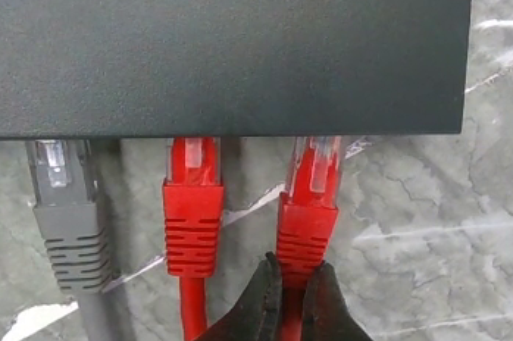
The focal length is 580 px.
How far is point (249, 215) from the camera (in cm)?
14.8
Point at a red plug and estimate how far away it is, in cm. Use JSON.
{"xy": [193, 191], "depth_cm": 12.9}
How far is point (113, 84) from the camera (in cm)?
11.1
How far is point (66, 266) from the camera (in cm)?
13.0
